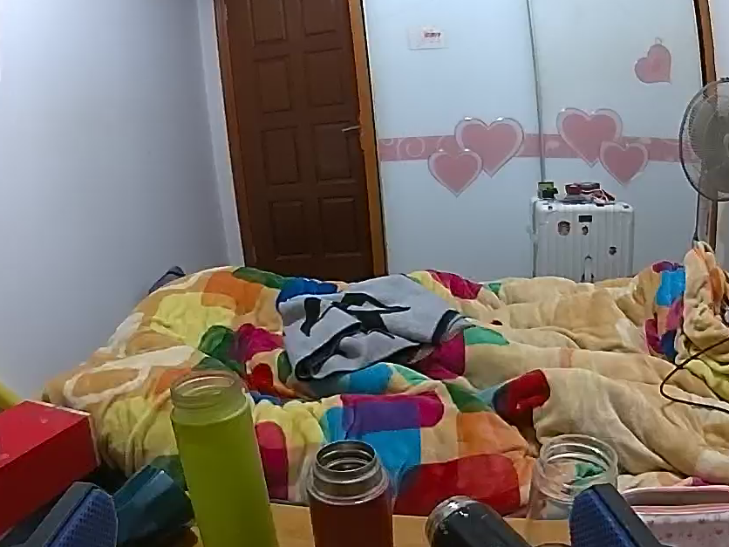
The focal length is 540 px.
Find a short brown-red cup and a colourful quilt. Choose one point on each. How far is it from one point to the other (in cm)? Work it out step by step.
Short brown-red cup: pixel (349, 522), depth ≈ 36.3 cm
Colourful quilt: pixel (526, 389), depth ≈ 76.5 cm
Offset in the image plane ≈ 27.5 cm
Depth offset = 76.5 − 36.3 = 40.2 cm
Total distance = √(offset in the image plane² + depth offset²) = √(27.5² + 40.2²) = 48.7 cm
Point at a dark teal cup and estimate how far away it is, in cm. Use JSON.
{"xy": [150, 509], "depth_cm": 44.8}
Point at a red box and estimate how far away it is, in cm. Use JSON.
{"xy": [20, 468], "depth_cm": 62.7}
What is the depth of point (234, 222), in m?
3.142
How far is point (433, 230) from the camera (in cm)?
231.5
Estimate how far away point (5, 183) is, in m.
1.475
